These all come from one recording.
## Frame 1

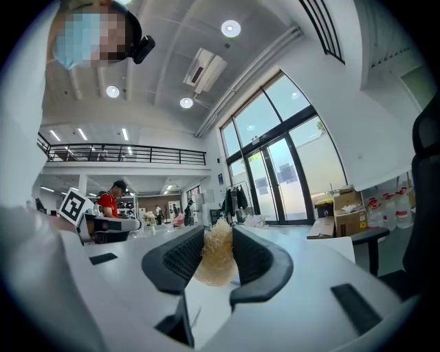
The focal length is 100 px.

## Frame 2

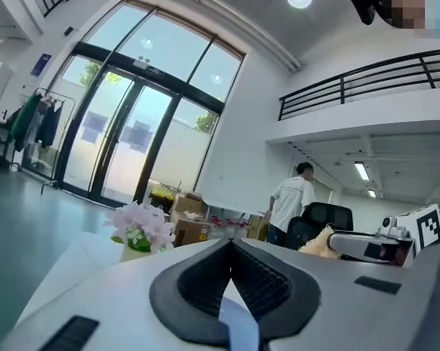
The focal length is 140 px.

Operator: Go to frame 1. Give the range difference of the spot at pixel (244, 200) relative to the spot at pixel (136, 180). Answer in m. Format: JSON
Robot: {"result_m": -0.88}
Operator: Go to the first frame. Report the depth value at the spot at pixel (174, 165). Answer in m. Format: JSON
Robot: {"result_m": 3.95}
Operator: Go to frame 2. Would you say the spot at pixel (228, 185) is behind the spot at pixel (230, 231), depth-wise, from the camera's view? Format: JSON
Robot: {"result": true}
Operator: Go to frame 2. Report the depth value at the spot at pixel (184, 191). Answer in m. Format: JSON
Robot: {"result_m": 2.57}
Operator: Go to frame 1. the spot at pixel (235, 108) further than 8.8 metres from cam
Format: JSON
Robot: {"result": false}
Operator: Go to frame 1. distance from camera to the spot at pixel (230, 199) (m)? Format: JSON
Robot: {"result_m": 3.39}
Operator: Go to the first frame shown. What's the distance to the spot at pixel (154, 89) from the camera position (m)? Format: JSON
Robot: {"result_m": 3.29}
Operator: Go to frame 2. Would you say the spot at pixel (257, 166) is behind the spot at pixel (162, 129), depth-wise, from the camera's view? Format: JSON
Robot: {"result": true}
